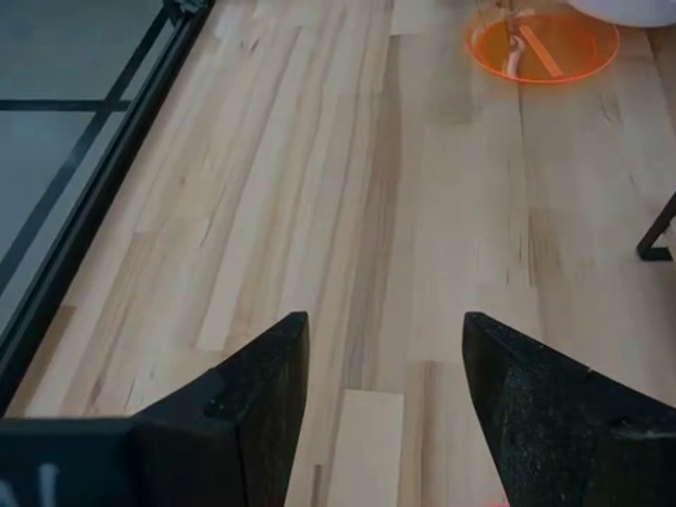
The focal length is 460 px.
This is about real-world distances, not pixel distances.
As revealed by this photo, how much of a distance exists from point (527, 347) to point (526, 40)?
1.681ft

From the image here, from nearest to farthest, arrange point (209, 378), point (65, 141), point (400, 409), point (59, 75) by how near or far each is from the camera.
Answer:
point (209, 378) → point (400, 409) → point (65, 141) → point (59, 75)

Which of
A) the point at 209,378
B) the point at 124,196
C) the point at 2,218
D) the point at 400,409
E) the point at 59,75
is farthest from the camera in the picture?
the point at 59,75

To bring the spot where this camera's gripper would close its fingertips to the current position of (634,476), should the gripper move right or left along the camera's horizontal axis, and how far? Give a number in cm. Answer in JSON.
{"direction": "right", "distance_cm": 2.1}

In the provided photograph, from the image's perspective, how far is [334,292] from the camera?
1.176ft

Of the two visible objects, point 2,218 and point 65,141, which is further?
point 65,141

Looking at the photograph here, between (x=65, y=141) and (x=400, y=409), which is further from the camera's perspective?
(x=65, y=141)

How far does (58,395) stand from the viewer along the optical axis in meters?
0.34

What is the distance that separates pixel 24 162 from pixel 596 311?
2.11 m

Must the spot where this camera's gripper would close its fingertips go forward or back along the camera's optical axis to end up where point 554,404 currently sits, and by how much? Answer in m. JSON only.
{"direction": "back", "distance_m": 0.042}

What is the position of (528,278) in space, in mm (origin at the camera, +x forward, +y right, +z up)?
(343, 146, -19)

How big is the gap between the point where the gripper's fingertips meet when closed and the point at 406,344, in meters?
0.23

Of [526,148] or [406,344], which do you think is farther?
[526,148]

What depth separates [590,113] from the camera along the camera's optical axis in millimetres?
427

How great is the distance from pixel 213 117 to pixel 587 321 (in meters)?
0.41

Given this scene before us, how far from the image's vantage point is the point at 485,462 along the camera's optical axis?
0.28 m

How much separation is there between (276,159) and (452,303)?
222 mm

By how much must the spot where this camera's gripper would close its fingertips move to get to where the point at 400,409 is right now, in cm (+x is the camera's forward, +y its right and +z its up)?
(19.5, 2.9, -8.4)

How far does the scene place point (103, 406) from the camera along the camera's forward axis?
1.093ft

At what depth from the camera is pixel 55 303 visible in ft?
1.26

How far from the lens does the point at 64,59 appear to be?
221.4cm

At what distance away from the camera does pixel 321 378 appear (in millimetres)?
323

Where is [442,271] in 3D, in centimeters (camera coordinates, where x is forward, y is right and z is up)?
(35.6, 8.2, -1.4)

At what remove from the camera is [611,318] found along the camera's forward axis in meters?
0.32

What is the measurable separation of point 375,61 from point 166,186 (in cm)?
26.5

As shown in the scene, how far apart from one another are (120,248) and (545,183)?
38.0cm

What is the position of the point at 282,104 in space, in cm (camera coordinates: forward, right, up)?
(49.2, -5.9, 15.9)
